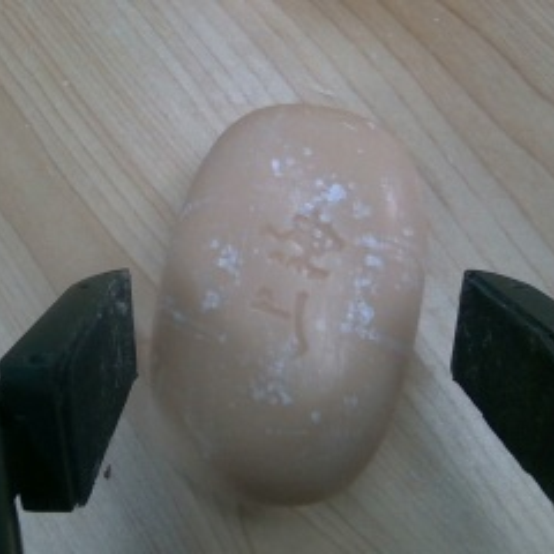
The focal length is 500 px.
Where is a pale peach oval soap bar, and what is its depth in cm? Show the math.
Location: (287, 305)
Endpoints: (256, 498), (321, 109)
Apparent span = sqrt((321 - 256)^2 + (498 - 109)^2) = 394 px
Physical span ≈ 7.3 cm
Distance from the camera = focal length * physical span / apparent span = 500 * 7.3 / 394 = 9.3 cm
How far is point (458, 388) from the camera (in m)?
0.12
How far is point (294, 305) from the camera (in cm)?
10.2
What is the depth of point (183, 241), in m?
0.09
